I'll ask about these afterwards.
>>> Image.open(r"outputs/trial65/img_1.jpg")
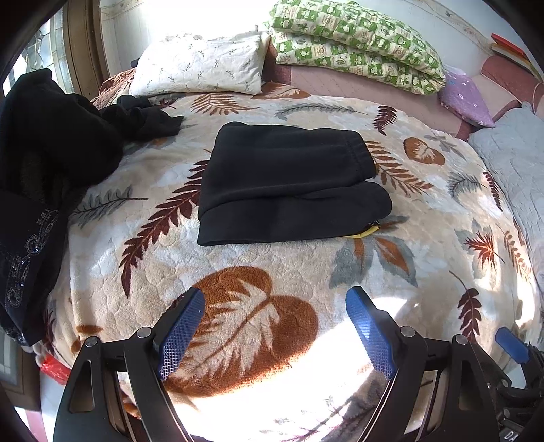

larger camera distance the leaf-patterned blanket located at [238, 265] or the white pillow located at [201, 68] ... the white pillow
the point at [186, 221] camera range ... 23.6 centimetres
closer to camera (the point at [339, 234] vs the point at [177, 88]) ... the point at [339, 234]
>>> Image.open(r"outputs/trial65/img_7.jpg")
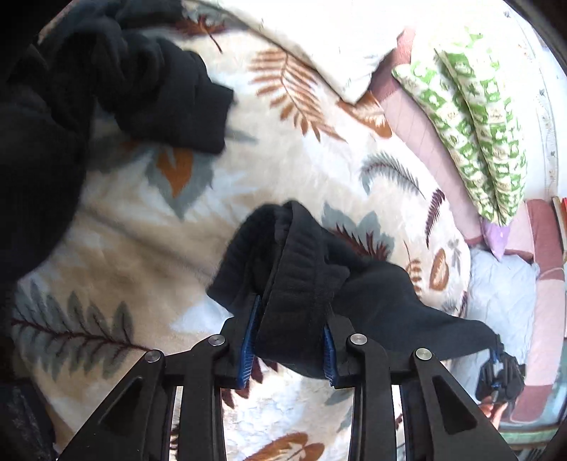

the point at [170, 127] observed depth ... 13.1 centimetres
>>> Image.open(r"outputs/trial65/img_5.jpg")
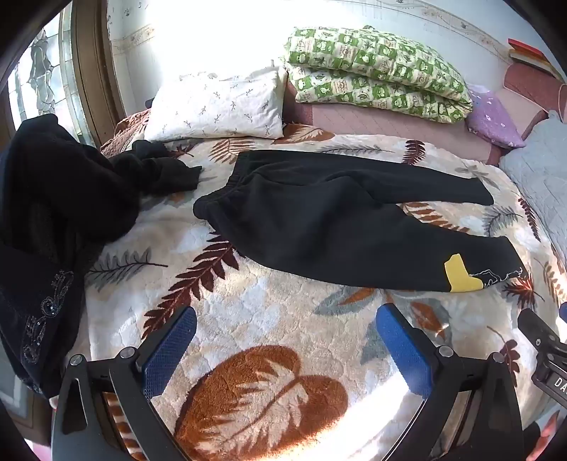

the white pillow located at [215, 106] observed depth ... 47.5 centimetres
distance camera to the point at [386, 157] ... 44.0 centimetres
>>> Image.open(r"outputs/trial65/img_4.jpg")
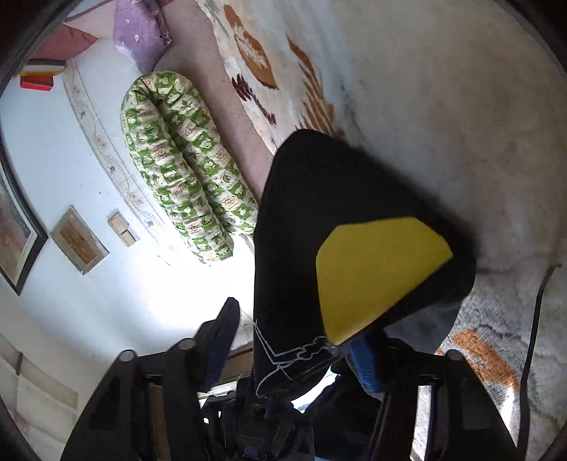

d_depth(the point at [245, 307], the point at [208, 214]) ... 76.4 centimetres
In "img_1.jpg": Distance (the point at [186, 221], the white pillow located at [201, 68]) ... 47.6 centimetres
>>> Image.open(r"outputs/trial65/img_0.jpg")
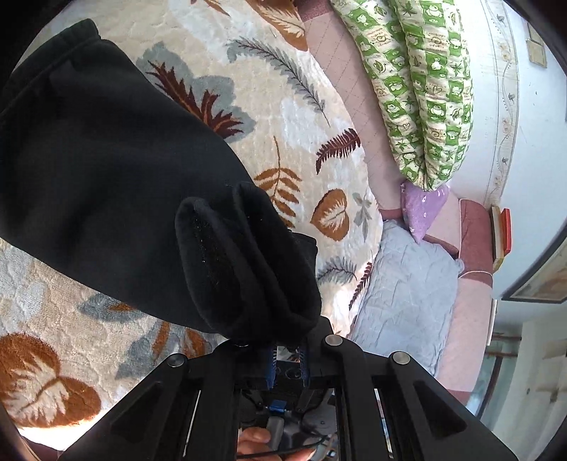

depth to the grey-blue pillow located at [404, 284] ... 67.5 centimetres
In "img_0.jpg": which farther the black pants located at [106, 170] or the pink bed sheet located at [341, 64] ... the pink bed sheet
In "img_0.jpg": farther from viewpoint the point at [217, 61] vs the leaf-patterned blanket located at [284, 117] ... the leaf-patterned blanket located at [284, 117]
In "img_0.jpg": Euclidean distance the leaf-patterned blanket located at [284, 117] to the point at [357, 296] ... 52.4 centimetres
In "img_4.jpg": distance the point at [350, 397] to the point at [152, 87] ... 74.8 centimetres
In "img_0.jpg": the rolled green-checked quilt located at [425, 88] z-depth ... 26.6 centimetres
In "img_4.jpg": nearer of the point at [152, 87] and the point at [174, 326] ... the point at [152, 87]
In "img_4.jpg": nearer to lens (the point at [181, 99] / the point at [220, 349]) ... the point at [220, 349]
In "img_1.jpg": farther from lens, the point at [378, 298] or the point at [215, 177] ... the point at [215, 177]
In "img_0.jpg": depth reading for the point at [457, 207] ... 84.5 centimetres
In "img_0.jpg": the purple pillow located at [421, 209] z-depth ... 68.4 centimetres
